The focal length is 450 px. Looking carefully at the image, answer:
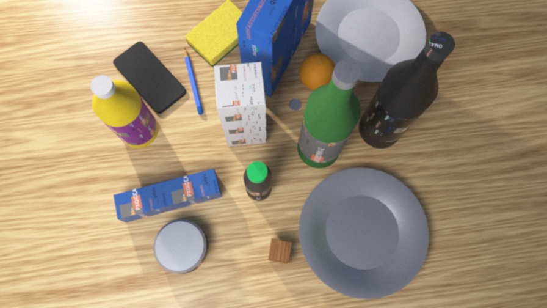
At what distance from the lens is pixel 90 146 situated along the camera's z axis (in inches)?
31.10

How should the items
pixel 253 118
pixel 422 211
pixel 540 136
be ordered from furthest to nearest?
pixel 540 136 → pixel 422 211 → pixel 253 118

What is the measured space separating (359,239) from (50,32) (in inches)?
27.10

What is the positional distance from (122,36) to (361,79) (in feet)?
1.504

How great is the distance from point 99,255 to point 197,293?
17.6 cm

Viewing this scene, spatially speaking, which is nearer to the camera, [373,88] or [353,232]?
[353,232]

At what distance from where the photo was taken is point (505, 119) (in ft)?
2.665

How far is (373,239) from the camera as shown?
0.747m

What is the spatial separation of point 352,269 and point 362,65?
14.55 inches

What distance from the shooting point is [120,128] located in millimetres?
690

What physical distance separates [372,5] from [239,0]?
10.27 inches

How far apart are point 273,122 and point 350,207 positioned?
0.202 m

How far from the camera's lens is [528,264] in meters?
0.742

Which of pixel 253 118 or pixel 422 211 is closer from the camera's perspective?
pixel 253 118

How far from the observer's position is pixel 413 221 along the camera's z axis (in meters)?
0.748

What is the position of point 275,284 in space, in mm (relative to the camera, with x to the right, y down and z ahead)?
(3, 213, 729)

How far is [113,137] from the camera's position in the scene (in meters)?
0.795

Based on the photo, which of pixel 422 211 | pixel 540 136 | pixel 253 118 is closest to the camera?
pixel 253 118

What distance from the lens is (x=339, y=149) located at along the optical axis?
690 mm

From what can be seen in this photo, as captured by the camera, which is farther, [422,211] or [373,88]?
[373,88]

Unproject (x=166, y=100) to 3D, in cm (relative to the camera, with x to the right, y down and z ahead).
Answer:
(-19.3, -9.7, 80.6)

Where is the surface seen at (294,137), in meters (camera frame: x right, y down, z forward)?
(0.038, -0.030, 0.799)

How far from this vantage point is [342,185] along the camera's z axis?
0.764m
